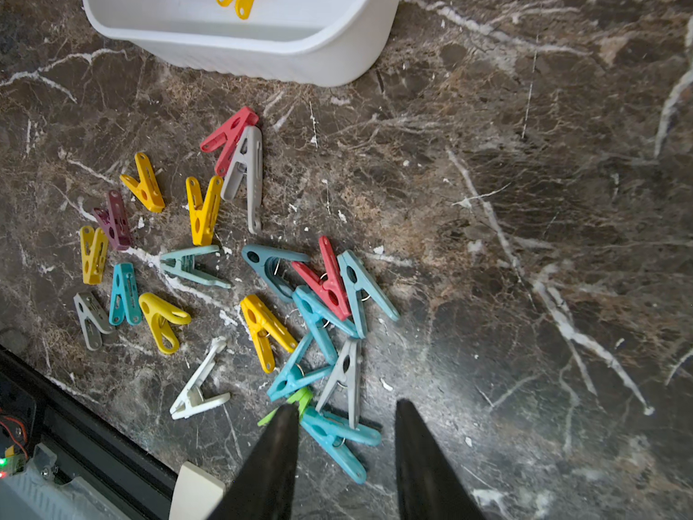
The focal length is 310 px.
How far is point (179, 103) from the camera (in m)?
0.283
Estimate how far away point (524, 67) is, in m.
0.185
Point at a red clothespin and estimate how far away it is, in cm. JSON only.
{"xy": [332, 291], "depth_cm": 21.2}
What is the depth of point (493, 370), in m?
0.187
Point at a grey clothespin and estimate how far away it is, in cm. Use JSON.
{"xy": [95, 325], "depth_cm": 31.2}
